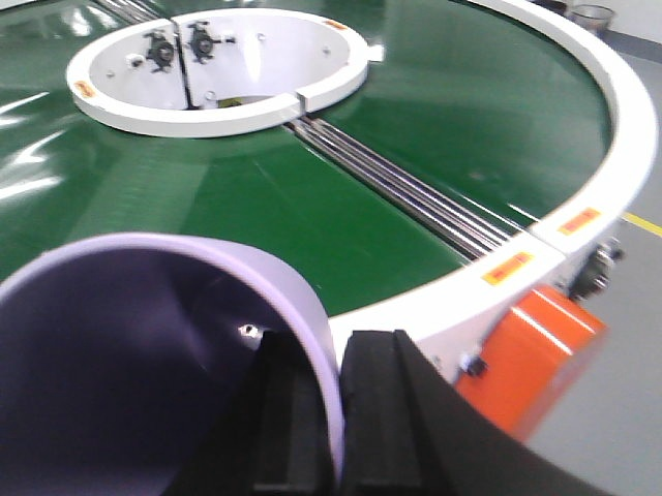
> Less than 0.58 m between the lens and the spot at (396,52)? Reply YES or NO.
NO
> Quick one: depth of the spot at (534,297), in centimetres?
61.3 cm
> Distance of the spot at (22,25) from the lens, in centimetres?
135.1 cm
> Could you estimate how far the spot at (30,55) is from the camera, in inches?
47.1 in
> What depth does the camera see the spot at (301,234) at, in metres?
0.716 m
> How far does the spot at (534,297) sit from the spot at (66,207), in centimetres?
65.9 cm
